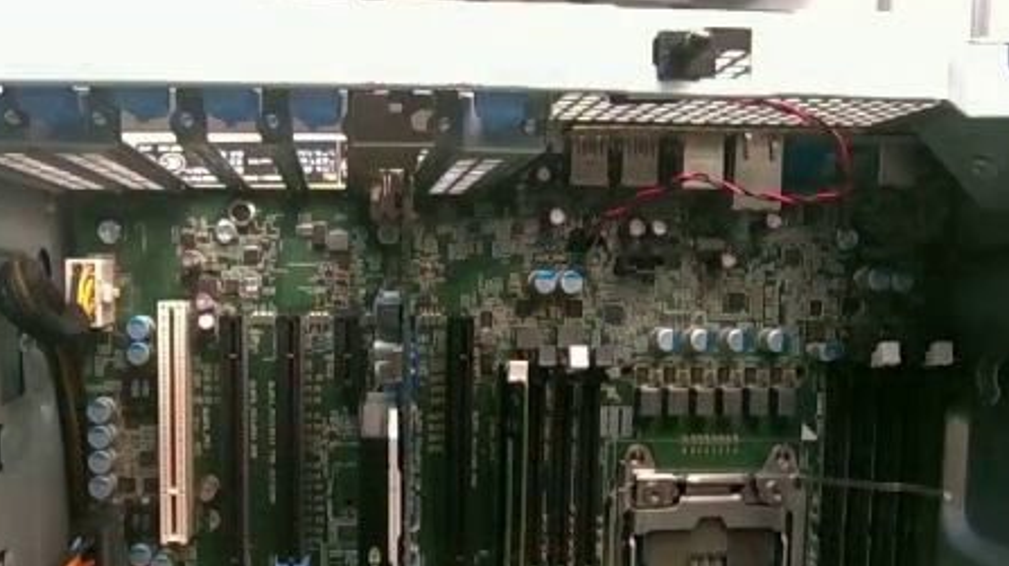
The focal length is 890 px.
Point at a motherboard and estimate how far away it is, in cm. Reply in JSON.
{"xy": [391, 418], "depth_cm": 25.4}
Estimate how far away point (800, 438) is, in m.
0.334
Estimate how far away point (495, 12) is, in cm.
17.0
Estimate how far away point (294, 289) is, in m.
0.323
